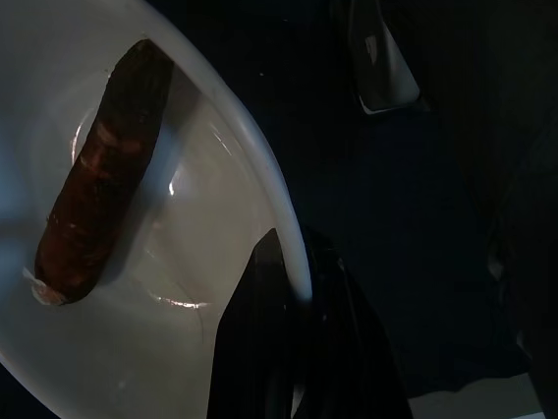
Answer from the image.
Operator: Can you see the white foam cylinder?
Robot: no
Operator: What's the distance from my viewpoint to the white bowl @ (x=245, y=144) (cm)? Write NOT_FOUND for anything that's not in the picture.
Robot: 6.9 centimetres
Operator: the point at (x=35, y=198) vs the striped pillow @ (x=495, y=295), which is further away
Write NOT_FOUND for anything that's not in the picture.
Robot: NOT_FOUND
